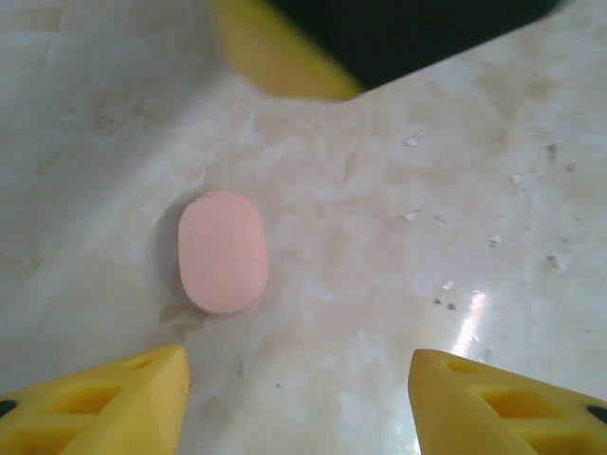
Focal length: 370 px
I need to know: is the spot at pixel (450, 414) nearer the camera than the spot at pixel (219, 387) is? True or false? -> true
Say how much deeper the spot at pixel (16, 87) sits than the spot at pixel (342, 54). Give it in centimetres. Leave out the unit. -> 14.5
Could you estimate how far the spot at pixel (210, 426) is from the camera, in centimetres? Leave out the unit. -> 16.9
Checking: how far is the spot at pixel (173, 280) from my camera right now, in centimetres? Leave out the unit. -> 18.8
